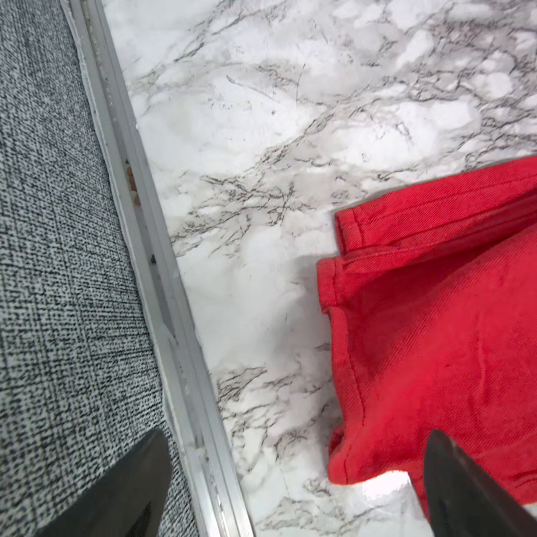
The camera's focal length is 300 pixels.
If the goal is to get the red cloth @ (x=514, y=291) farther from the photo's vertical midline, should I tap its left or right side?
Answer: Left.
If the red cloth @ (x=514, y=291) were knocked straight sideways toward the farther of the photo's left and right edges, which edge would it head for, left or right?
Answer: Left.
